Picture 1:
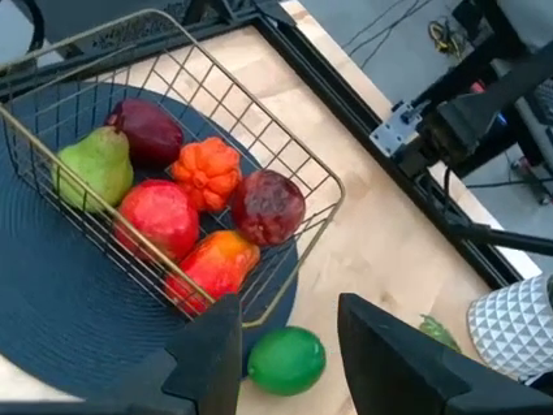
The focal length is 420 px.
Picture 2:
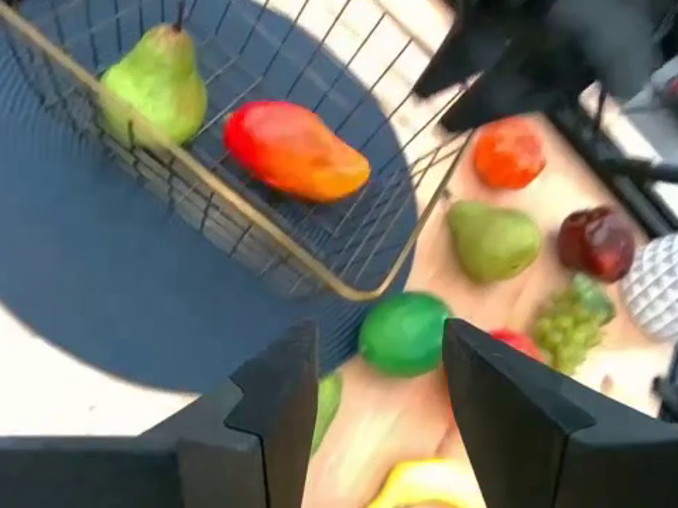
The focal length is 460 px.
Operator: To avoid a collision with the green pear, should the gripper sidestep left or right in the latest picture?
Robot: left
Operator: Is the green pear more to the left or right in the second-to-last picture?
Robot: left
